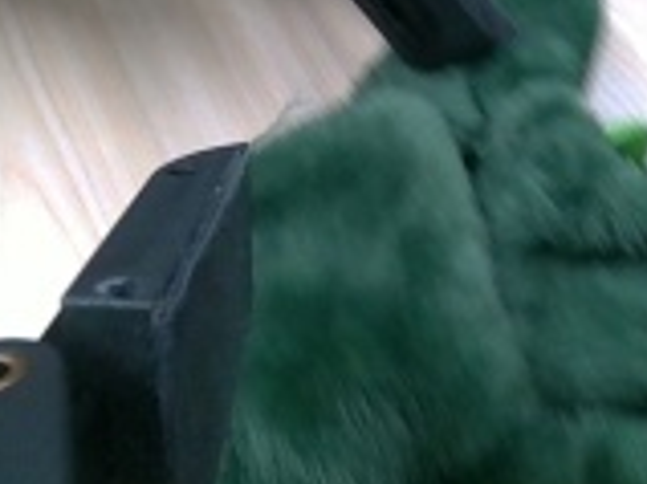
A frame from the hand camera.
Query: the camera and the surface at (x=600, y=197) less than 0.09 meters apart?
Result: no
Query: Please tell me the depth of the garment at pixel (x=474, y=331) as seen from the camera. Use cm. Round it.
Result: 15 centimeters
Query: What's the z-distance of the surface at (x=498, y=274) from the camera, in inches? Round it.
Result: 6 inches
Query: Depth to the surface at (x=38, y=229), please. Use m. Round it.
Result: 0.22 meters
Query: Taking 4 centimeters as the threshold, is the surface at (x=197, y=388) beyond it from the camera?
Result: yes
